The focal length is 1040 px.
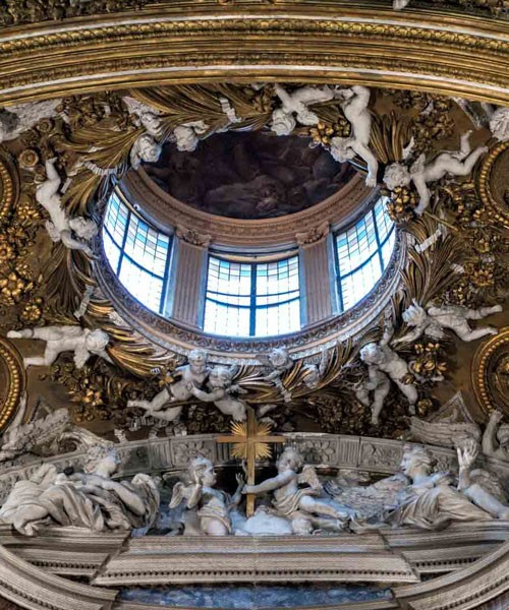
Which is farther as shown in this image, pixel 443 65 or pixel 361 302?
pixel 361 302

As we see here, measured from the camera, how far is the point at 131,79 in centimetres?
1198

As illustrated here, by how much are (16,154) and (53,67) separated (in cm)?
167

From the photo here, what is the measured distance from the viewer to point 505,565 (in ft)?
34.5

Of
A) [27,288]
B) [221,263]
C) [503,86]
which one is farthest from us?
[221,263]

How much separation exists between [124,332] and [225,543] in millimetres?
3812

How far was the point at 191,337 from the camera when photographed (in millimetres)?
15906

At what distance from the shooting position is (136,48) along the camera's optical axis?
1183cm

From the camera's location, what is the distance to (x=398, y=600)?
1091cm

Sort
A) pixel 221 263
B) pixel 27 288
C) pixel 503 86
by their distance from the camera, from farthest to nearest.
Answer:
pixel 221 263 > pixel 27 288 > pixel 503 86

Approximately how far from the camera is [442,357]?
1444cm

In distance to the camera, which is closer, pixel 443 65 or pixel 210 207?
pixel 443 65

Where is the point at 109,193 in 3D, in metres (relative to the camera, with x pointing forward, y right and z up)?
(14.27, -1.99, 1.53)

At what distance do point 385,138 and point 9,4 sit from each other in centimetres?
471

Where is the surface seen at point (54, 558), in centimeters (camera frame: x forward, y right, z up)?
(1154, -222, -281)

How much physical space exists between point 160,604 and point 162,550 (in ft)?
3.18

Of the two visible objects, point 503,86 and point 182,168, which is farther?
point 182,168

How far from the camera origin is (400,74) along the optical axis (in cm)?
1176

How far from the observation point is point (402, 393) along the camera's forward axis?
14641 millimetres

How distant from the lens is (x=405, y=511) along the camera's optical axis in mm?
12680

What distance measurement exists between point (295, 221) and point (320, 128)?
6091 mm

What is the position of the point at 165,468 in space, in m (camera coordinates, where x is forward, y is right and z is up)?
(14.55, -1.24, -2.28)

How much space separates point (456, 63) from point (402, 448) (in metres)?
5.50
